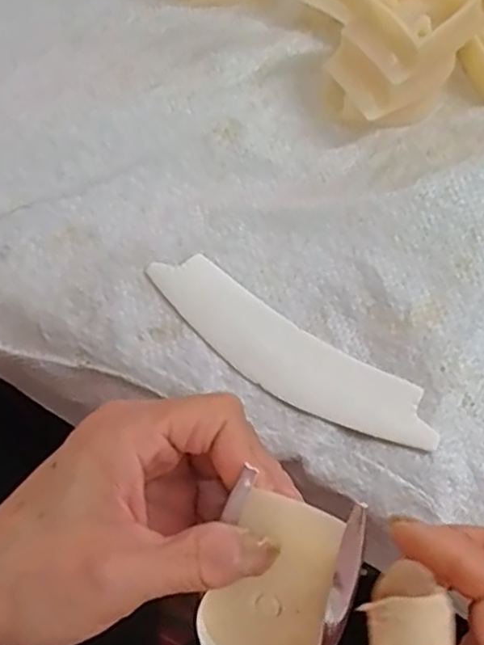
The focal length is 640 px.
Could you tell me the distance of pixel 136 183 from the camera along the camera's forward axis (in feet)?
1.125

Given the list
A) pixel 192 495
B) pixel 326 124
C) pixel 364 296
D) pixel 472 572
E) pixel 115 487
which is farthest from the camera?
pixel 326 124

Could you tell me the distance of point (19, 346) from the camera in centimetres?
32.8

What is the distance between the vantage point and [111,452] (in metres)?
0.204

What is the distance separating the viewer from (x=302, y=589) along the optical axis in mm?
213

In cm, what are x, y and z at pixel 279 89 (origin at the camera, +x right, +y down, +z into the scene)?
(2.1, -12.8, 35.4)

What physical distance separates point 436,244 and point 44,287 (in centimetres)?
19.6

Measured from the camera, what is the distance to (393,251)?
1.043 ft

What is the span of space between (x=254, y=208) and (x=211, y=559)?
19.0 centimetres

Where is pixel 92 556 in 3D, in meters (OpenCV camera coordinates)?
(-0.044, 0.068, 0.189)

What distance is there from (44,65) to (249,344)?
7.79 inches

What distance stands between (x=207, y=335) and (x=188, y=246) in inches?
1.94

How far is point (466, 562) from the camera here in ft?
0.601

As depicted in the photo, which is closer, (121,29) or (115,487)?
(115,487)

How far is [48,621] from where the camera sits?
187mm

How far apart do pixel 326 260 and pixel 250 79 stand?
0.373 feet

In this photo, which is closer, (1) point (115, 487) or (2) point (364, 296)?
(1) point (115, 487)

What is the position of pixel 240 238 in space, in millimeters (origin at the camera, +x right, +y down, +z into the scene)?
(-1, -43, 330)

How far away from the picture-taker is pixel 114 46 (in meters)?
0.373

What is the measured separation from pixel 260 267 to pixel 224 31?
14.7cm

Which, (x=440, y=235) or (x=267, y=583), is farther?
(x=440, y=235)

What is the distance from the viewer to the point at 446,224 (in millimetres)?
318

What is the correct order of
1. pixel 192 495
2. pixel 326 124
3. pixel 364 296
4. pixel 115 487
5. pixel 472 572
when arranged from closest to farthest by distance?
1. pixel 472 572
2. pixel 115 487
3. pixel 192 495
4. pixel 364 296
5. pixel 326 124
